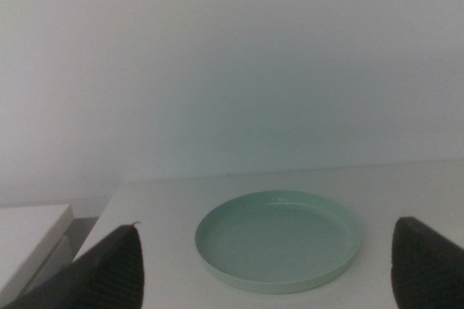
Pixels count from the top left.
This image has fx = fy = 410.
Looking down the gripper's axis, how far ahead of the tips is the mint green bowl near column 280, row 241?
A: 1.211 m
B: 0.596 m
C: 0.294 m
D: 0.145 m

C

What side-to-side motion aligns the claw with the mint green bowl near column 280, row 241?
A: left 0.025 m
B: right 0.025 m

B

